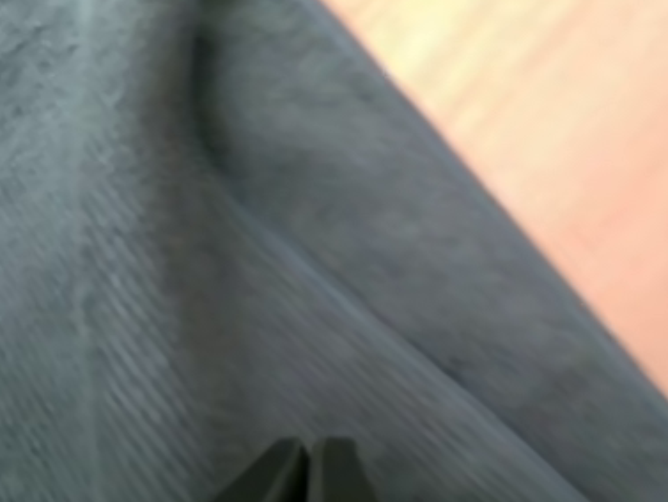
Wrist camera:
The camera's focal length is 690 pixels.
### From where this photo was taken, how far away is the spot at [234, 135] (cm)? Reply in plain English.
Estimated at 15.9 cm.

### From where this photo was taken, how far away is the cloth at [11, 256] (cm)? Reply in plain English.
Estimated at 16.7 cm.

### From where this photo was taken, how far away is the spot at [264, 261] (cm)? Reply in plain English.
Estimated at 15.0 cm.

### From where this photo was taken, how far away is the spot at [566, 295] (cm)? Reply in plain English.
Estimated at 13.8 cm.

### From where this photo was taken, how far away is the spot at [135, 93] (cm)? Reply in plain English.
Estimated at 16.5 cm.

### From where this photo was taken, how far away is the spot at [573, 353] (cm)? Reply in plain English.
Estimated at 13.2 cm.

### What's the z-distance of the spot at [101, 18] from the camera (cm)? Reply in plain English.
Around 17.3 cm.

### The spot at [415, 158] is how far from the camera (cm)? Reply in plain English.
Roughly 15.2 cm.

